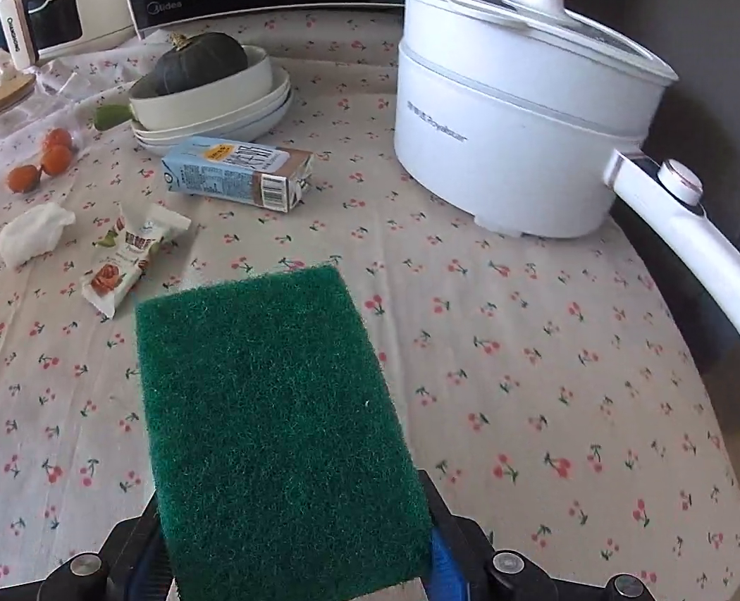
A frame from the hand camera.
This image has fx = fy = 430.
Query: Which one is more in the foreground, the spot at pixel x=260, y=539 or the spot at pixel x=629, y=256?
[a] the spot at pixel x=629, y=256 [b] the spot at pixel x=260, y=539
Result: b
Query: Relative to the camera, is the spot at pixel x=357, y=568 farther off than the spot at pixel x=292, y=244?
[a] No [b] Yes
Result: a
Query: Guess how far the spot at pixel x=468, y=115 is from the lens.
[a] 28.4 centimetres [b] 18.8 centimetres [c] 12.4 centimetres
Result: a
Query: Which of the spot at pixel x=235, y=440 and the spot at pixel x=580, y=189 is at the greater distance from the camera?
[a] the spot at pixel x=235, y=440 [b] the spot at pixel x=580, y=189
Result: b
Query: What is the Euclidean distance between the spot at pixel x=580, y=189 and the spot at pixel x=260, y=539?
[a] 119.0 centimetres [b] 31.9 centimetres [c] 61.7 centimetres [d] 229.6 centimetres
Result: b
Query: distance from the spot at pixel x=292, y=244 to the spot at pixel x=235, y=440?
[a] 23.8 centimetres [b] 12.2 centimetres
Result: a
